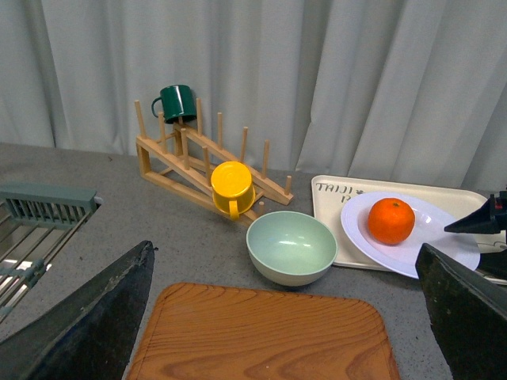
Q: Does moving the orange at (391, 218) to the image centre require decreasing its x-coordinate?
A: Yes.
Q: If we cropped this photo down to only its right half, would the orange at (391, 218) still be in it?
A: Yes.
